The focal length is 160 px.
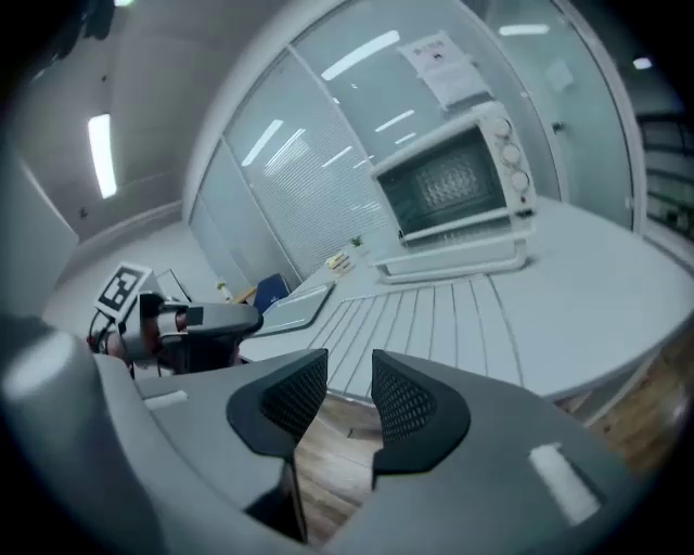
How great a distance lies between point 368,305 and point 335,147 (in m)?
1.040

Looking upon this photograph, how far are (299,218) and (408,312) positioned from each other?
124.5 cm

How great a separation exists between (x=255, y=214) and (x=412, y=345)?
5.706 feet

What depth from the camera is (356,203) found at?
40.87 inches

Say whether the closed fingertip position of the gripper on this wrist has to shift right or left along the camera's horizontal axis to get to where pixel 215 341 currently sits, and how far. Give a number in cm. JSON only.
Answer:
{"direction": "left", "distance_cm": 12.9}

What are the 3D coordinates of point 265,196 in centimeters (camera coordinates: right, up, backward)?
(-74.4, 68.8, -130.4)

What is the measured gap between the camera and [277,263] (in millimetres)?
1677

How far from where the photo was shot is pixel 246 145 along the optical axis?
109.8cm

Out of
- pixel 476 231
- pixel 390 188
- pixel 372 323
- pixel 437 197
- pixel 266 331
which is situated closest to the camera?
pixel 372 323

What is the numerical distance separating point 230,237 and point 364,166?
1.885 metres

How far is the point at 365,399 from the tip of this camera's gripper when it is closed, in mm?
103

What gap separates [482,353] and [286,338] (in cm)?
37.3

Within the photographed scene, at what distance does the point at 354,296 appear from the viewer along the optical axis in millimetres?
399

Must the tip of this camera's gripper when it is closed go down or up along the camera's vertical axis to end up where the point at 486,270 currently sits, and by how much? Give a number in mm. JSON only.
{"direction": "up", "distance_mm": 57}

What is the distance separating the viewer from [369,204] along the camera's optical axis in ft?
3.317

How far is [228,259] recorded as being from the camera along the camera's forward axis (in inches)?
83.92

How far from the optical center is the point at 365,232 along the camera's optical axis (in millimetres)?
1118

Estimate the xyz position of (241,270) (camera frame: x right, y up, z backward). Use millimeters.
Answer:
(-1520, 39, -2097)

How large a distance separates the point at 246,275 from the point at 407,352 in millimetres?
2431

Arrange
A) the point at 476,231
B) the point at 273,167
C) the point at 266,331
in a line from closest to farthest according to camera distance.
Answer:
the point at 476,231
the point at 266,331
the point at 273,167

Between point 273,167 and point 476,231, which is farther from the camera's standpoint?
point 273,167

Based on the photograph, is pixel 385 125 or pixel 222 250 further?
pixel 222 250

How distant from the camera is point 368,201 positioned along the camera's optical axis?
1.001 m

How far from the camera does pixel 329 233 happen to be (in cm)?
123.7

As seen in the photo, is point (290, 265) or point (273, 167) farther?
point (290, 265)

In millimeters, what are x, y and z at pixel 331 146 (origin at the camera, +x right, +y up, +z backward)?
(-108, 815, -901)

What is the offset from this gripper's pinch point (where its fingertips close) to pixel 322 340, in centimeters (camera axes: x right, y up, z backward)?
(-4.1, -7.5, -18.8)
